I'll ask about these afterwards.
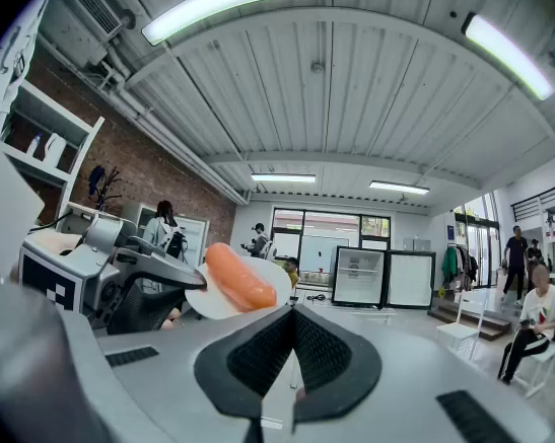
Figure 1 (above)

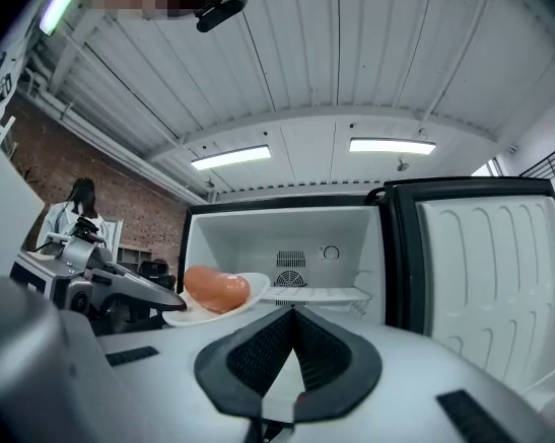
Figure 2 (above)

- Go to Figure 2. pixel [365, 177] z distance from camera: 9.3 feet
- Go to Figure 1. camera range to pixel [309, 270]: 11.7 feet
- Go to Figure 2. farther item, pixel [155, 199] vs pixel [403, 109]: pixel [155, 199]
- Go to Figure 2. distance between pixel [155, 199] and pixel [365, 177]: 13.8 feet
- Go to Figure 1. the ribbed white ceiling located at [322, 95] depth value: 4.7 feet
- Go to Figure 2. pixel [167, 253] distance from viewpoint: 9.1 feet
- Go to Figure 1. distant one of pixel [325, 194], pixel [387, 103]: pixel [325, 194]
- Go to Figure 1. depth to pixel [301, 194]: 14.0 feet
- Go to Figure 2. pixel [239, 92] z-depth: 4.7 feet
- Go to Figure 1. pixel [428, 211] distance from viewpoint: 10.8 feet
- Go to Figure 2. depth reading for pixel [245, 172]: 9.8 feet
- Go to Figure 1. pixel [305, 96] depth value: 4.9 feet
